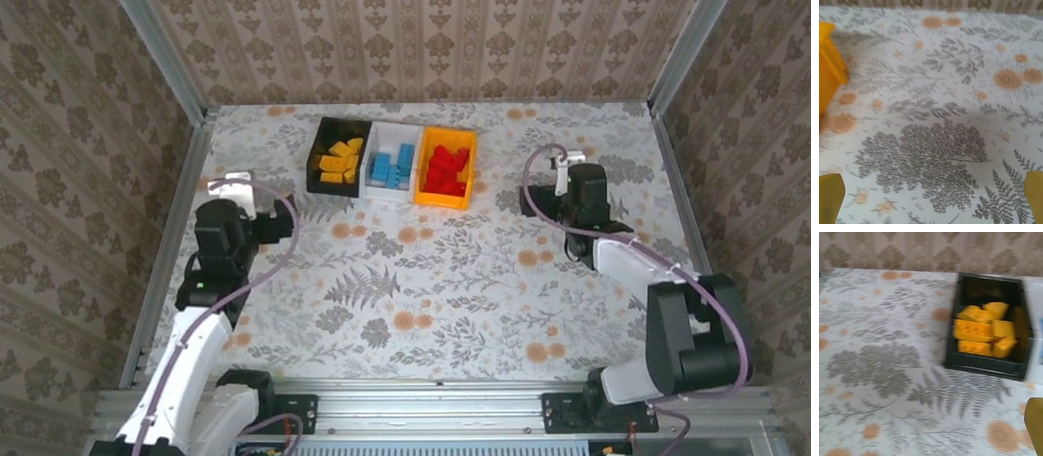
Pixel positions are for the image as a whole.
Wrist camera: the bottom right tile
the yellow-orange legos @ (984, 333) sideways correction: 12.0 cm to the right
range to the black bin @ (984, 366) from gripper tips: 24.5 cm
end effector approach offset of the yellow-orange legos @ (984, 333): 26.6 cm
